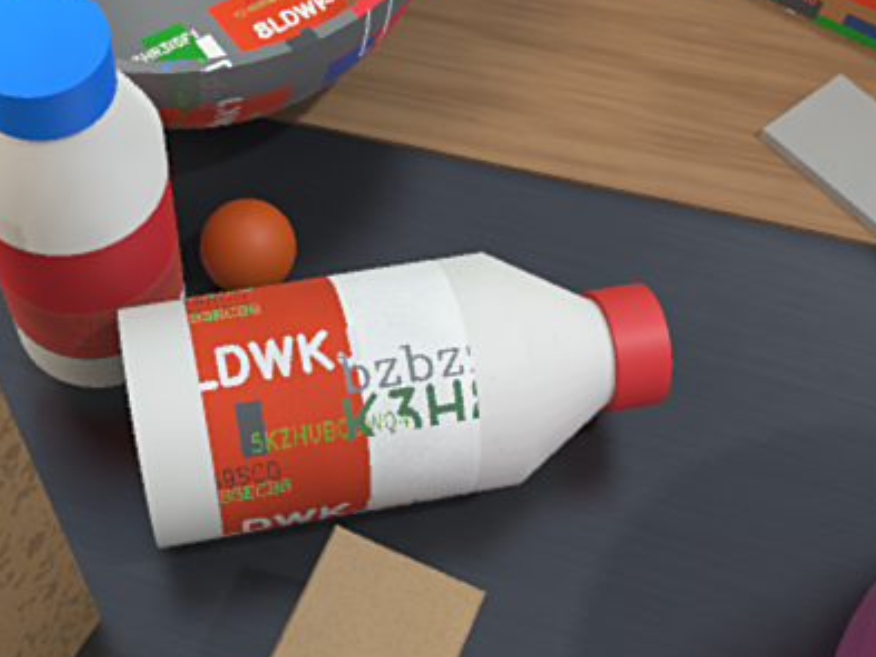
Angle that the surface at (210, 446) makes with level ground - 40 degrees
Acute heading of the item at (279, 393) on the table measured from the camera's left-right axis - 14 degrees
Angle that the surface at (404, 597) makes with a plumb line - 90 degrees
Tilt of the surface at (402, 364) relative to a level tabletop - 18 degrees
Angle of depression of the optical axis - 58 degrees
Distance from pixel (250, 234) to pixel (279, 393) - 6.9 cm
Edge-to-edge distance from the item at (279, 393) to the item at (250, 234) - 1.7 cm
